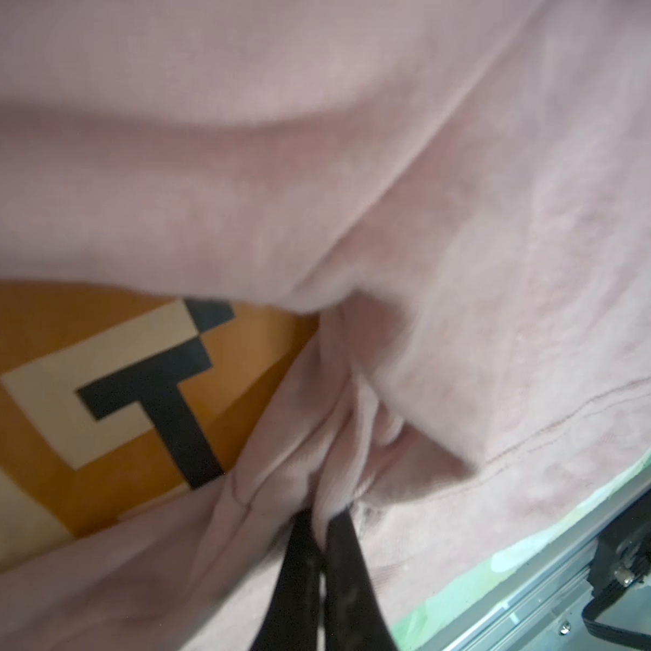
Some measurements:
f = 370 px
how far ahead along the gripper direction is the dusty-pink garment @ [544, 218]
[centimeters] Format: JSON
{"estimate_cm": 0.9}
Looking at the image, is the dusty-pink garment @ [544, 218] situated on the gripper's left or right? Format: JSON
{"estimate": "right"}
